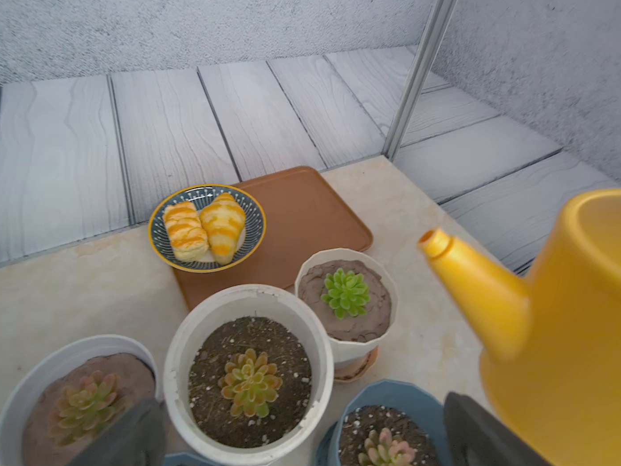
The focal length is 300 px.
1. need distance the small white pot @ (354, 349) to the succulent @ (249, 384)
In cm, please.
12.5
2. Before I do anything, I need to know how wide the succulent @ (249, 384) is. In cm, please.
5.7
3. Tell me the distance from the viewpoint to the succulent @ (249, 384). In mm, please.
304
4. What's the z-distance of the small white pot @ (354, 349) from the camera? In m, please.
0.350
